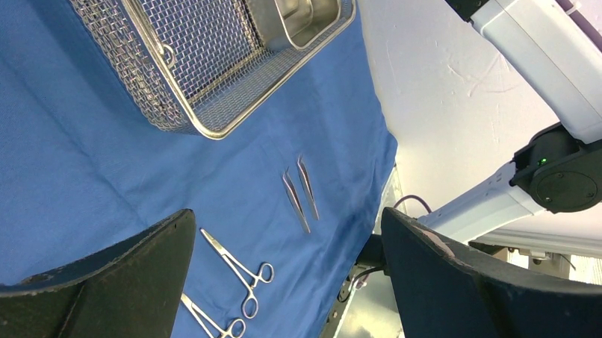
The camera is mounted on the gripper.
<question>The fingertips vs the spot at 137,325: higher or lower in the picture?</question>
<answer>higher</answer>
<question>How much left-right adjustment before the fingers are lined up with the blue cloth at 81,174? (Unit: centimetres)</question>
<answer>left: 15.0</answer>
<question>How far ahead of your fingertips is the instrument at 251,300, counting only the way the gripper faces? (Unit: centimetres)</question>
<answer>4.7</answer>
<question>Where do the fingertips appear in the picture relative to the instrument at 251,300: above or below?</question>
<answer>above</answer>
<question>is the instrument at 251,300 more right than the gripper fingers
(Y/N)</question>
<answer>N</answer>
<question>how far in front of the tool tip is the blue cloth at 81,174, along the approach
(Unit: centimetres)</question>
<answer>6.7</answer>
